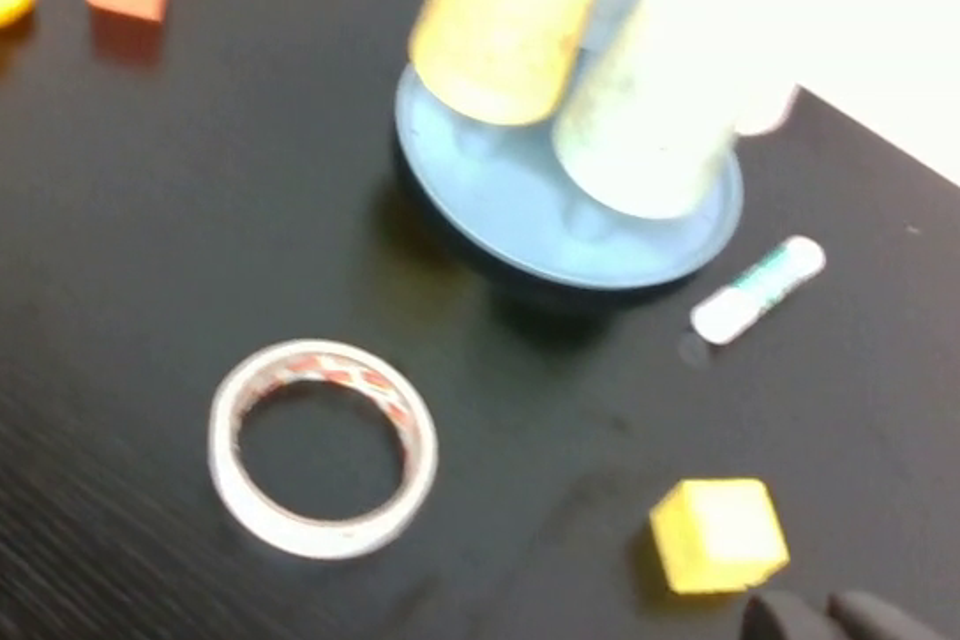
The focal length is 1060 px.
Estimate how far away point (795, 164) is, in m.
0.65
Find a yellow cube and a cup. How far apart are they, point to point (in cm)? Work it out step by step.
Yellow cube: at (719, 535), depth ~ 45.1 cm
Cup: at (503, 18), depth ~ 47.5 cm
Offset in the image plane ~ 24.3 cm
Depth offset = 47.5 - 45.1 = 2.4 cm
Straight-line distance = sqrt(offset in the image plane**2 + depth offset**2) = sqrt(24.3**2 + 2.4**2) = 24.4 cm
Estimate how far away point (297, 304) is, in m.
0.50
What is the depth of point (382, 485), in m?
0.47
